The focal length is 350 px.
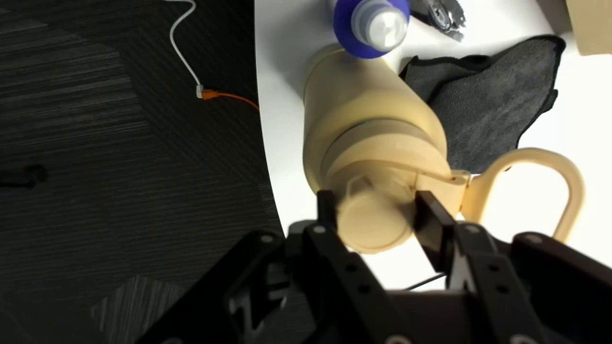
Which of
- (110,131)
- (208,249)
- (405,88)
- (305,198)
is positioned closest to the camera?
(405,88)

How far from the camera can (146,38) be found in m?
1.06

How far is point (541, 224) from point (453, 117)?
237mm

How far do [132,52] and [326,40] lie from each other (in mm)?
956

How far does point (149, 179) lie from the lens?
130.3cm

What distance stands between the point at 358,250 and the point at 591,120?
1.274 ft

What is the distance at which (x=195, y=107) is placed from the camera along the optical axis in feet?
3.84

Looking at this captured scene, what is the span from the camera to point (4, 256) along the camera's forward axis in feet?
4.88

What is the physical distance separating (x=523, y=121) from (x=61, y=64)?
1.27 metres

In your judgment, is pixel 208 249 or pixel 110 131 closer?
pixel 110 131

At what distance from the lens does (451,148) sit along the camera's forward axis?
36.6cm

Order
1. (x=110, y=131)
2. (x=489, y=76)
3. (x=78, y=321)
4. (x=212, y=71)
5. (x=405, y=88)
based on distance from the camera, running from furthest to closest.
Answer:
(x=78, y=321)
(x=110, y=131)
(x=212, y=71)
(x=489, y=76)
(x=405, y=88)

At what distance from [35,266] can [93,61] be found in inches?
39.17

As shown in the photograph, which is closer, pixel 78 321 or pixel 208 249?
pixel 208 249

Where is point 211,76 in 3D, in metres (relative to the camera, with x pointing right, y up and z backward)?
(-0.310, 0.311, -1.119)

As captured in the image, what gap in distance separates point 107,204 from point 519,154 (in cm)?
148.6

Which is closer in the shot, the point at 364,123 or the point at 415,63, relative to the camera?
the point at 364,123

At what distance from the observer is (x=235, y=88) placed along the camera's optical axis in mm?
1137

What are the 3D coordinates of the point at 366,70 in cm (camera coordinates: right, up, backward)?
(3.9, 7.0, -23.8)

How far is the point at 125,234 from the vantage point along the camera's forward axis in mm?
1429

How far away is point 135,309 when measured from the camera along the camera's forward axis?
5.400ft

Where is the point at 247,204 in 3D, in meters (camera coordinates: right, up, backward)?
(-0.236, -0.121, -1.358)

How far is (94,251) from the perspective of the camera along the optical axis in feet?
4.83
